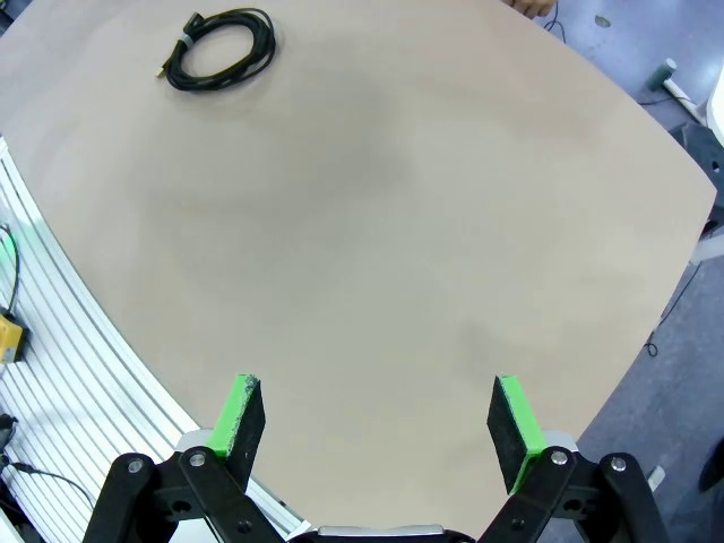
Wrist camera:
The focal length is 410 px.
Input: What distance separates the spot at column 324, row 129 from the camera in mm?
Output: 398
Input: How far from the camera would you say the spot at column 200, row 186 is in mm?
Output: 399
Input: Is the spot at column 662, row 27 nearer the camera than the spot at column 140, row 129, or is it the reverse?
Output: spot at column 140, row 129
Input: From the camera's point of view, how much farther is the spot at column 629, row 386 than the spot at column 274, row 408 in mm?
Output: 799
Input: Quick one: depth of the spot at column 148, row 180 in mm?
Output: 405
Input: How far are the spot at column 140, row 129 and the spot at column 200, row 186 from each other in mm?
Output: 128
